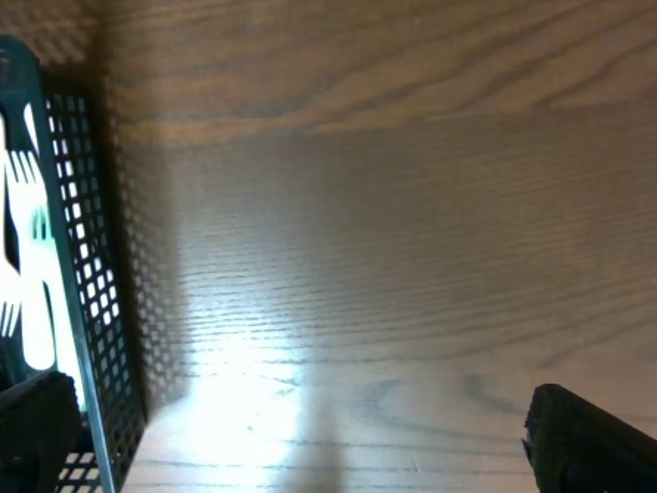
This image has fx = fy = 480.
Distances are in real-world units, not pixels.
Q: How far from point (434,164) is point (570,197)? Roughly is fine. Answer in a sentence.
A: That's roughly 0.09 m.
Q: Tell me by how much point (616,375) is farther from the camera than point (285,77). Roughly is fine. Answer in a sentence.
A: It's 0.05 m farther away.
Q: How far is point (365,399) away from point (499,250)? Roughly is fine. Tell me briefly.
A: About 0.14 m apart.
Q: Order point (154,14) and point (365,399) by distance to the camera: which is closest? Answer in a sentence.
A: That's point (154,14).
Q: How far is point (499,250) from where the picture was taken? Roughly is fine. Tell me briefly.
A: 0.33 m, roughly.
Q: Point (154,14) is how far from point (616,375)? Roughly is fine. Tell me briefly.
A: About 0.40 m, straight-line.
